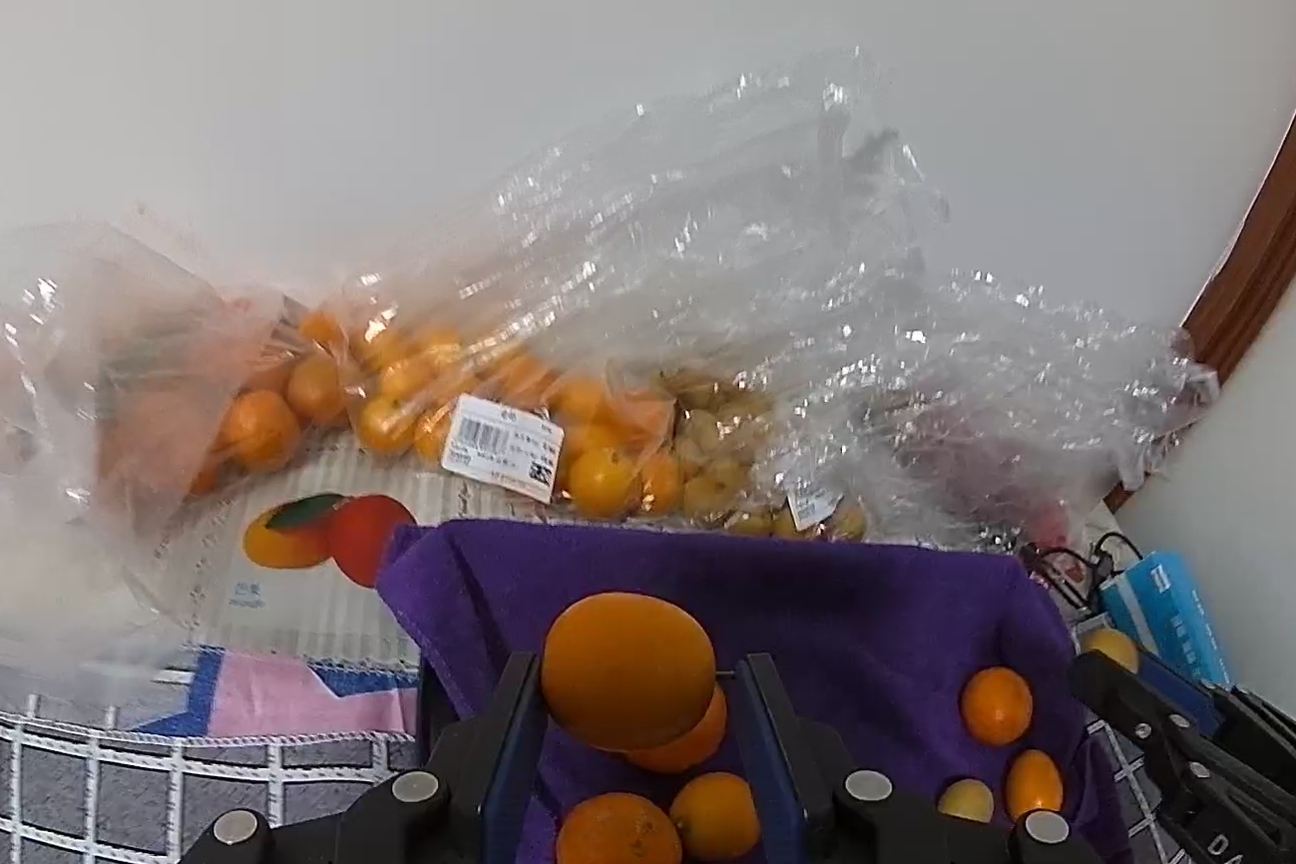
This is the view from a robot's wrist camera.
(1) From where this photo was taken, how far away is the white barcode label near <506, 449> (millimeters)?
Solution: Approximately 279 mm.
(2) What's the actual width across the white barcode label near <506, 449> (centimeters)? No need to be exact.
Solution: Approximately 4 cm.
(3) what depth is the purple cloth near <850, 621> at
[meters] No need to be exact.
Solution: Approximately 0.29 m.
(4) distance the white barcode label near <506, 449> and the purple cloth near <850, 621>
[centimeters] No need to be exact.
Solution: Approximately 19 cm.
